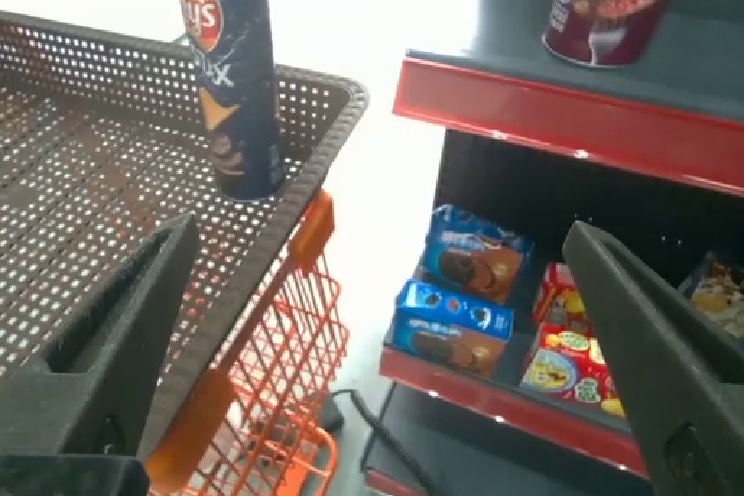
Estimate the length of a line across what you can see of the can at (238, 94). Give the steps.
Physical span ≈ 5.6 cm
Endpoints: (199, 99), (276, 91)
Apparent span = √((276 - 199)² + (99 - 91)²) = 77 px
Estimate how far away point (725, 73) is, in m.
0.308
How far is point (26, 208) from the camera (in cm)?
41.4
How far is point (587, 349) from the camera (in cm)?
54.5
